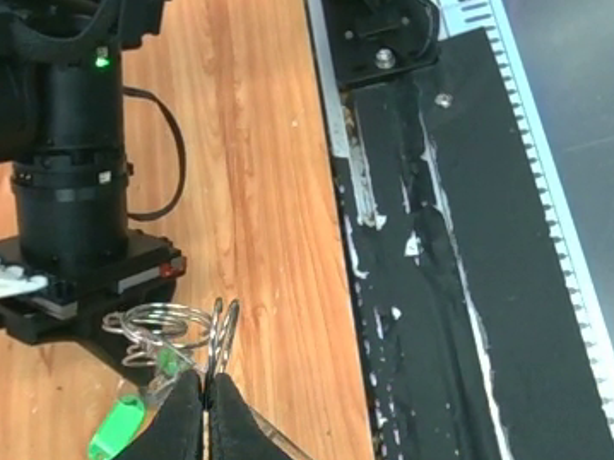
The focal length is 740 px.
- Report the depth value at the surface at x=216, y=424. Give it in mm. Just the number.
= 110
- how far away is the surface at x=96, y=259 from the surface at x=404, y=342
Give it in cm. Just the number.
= 18.7
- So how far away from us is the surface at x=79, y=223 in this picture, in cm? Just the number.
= 34.3
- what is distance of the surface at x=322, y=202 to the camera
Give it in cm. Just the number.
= 48.9
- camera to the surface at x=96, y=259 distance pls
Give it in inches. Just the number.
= 13.9
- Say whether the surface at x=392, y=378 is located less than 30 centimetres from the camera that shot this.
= No.
